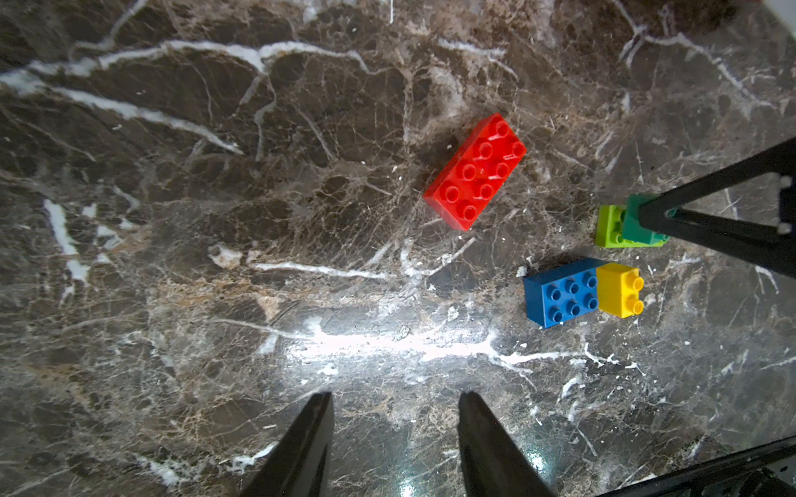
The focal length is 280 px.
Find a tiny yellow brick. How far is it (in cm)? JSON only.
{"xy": [620, 288], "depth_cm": 19.3}
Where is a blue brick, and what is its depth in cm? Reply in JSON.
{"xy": [560, 293], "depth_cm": 19.9}
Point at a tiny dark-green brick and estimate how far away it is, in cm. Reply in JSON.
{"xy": [632, 219], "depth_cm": 20.3}
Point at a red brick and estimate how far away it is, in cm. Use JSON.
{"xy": [474, 172], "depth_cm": 16.6}
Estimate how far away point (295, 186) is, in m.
0.16
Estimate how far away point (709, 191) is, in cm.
16.1
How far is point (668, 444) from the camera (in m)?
0.30
